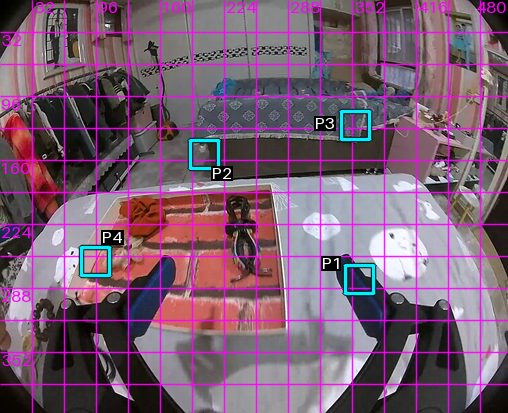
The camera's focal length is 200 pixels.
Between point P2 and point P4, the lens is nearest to point P4.
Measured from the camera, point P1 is 8.2 cm away.
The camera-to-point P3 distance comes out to 134.1 cm.
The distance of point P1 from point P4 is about 39.7 cm.
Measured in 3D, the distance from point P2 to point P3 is 166.8 cm.
